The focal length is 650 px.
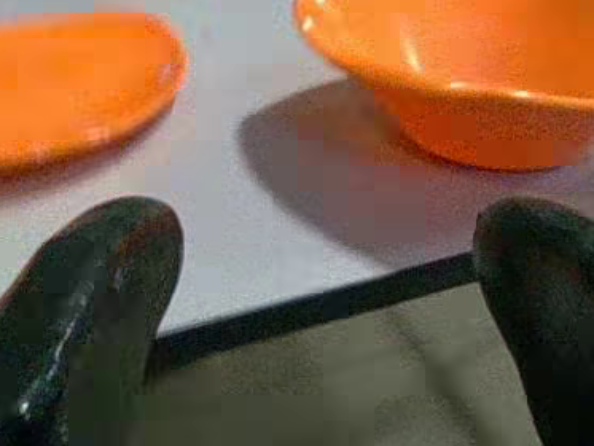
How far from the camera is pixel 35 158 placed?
0.271 metres

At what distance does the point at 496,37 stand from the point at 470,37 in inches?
0.56

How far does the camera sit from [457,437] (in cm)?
98.5

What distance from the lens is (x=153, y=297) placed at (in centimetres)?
9.1

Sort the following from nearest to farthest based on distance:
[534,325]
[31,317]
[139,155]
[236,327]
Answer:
[31,317], [534,325], [236,327], [139,155]

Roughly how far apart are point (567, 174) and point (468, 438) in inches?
31.68

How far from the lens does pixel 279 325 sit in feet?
0.677

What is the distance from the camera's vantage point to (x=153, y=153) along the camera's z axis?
286 mm

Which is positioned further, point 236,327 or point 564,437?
point 236,327

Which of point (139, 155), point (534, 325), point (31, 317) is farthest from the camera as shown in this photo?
point (139, 155)

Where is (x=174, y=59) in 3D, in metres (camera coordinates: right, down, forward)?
(-0.067, -0.090, 0.349)

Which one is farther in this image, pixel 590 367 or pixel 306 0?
pixel 306 0

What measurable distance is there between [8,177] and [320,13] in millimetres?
157

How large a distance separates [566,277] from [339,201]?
0.556 ft

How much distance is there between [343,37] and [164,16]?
0.648ft

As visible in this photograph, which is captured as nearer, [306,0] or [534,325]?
[534,325]

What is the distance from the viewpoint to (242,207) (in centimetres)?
24.8

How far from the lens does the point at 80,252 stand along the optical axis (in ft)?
0.246

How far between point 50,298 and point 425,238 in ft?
0.574

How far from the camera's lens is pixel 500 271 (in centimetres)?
9.7

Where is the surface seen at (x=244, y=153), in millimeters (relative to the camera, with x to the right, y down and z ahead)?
(-23, -30, 282)

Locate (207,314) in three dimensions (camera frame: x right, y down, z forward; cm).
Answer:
(-2.7, 2.7, 19.9)

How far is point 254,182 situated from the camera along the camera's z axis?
262mm
